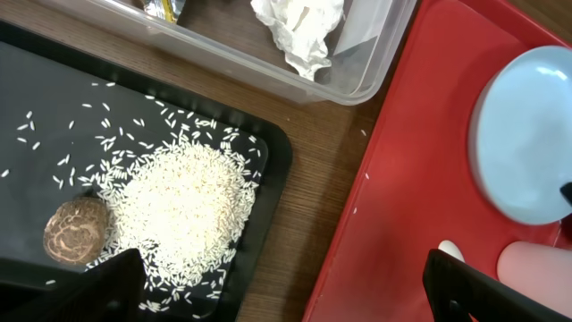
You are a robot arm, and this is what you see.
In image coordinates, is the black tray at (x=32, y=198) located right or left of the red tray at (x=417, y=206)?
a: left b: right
a
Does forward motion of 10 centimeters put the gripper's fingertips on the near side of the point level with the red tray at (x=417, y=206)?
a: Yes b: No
a
